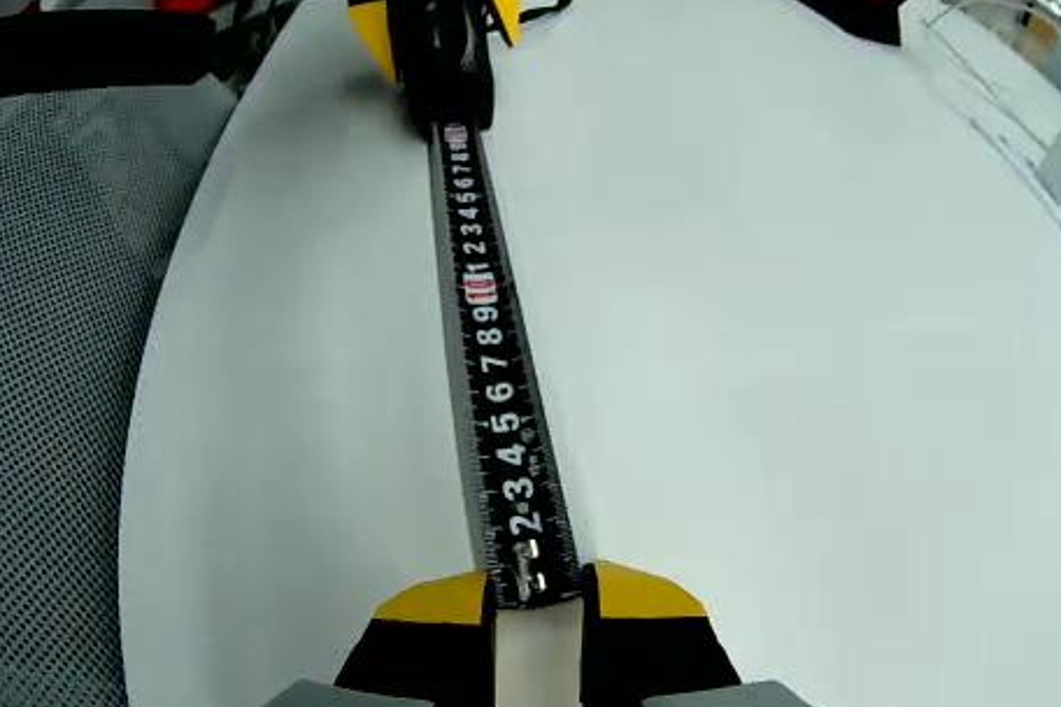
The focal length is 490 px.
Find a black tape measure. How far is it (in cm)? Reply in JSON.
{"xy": [513, 477], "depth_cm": 13.3}
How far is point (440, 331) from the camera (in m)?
0.174
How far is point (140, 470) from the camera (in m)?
0.147
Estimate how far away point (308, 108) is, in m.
0.278
